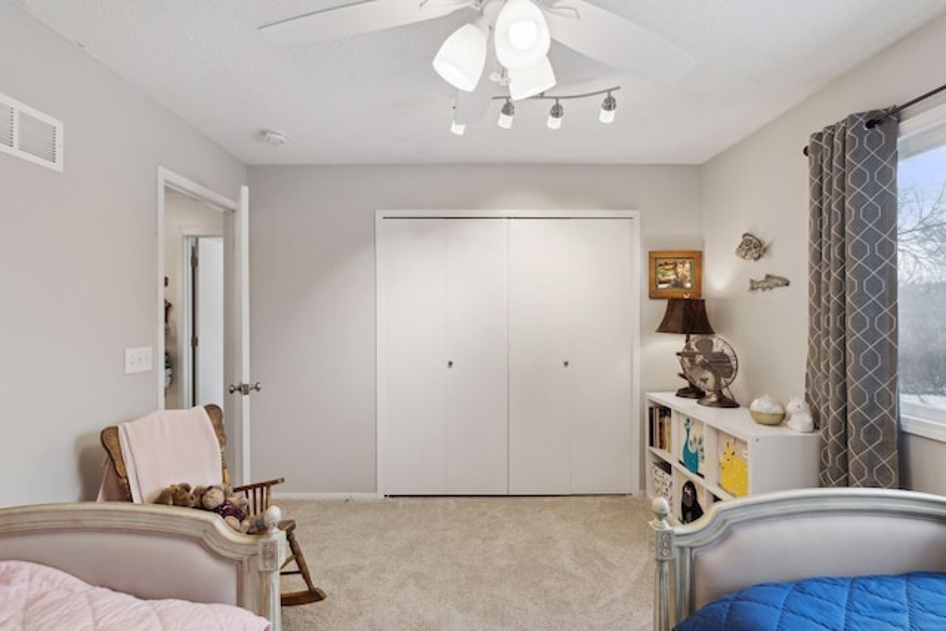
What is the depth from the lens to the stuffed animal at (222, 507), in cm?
203.9
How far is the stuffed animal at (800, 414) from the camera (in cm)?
235.0
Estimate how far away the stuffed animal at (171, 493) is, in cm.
200.8
